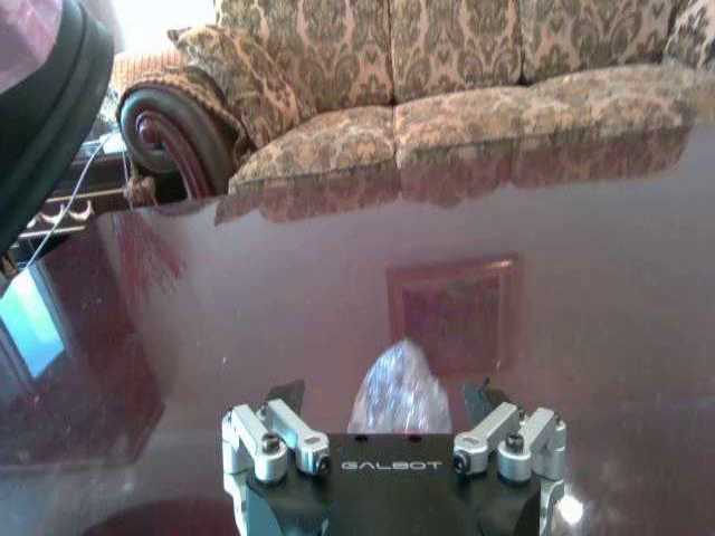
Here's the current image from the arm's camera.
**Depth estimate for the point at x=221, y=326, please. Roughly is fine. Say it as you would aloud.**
forty-one centimetres

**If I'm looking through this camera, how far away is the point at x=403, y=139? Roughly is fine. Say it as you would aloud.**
one hundred fourteen centimetres

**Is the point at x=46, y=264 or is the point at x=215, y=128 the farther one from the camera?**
the point at x=215, y=128

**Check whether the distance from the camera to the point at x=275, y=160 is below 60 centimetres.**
nope

